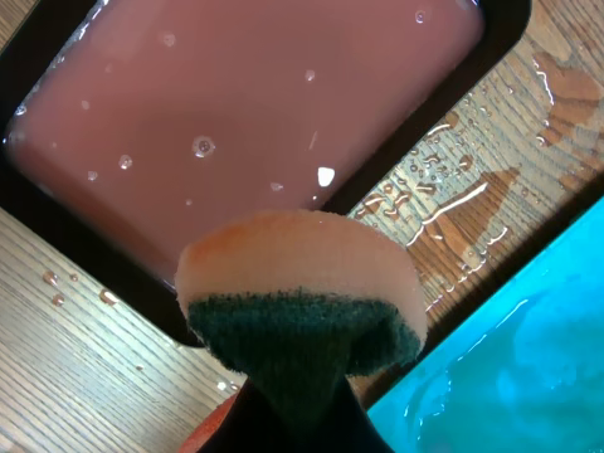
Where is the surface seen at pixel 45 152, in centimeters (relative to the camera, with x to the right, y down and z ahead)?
(-15.5, -4.5, 24.3)

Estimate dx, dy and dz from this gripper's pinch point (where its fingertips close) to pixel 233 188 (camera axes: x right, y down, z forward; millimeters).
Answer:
(-40, -58, 159)

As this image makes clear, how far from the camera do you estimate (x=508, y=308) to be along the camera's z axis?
0.287m

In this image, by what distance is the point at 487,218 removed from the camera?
273 millimetres

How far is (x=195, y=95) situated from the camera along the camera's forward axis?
9.45 inches

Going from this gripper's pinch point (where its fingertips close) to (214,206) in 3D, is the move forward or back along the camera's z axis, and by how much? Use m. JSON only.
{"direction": "forward", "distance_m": 0.162}

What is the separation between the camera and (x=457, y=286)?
0.285 metres

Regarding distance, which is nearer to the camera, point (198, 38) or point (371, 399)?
point (198, 38)

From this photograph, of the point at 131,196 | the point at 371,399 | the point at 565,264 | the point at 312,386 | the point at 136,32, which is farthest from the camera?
the point at 371,399

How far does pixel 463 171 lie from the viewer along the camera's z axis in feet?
0.868

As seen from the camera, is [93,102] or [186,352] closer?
[93,102]

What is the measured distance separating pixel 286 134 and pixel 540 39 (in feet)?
0.535

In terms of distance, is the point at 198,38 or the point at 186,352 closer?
the point at 198,38

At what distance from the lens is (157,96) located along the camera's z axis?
0.239 meters

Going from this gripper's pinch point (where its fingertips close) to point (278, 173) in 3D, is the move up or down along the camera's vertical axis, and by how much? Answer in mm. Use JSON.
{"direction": "up", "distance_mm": 67}

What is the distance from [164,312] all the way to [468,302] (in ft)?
0.676

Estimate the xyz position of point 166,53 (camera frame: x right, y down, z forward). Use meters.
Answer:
(-0.078, -0.100, 0.234)

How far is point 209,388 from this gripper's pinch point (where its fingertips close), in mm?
228

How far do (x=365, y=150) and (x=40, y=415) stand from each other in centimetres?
30.1

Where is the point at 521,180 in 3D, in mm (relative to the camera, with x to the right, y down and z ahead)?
(143, -30, 268)

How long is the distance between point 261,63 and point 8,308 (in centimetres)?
23.6

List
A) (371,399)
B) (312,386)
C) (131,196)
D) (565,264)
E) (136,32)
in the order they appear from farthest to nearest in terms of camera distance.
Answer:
(371,399)
(565,264)
(131,196)
(136,32)
(312,386)

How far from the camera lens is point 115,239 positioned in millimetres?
259

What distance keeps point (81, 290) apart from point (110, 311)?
2.4 centimetres

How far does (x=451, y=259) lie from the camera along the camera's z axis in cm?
27.9

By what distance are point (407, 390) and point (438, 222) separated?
0.421 feet

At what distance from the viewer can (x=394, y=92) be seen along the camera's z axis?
9.62 inches
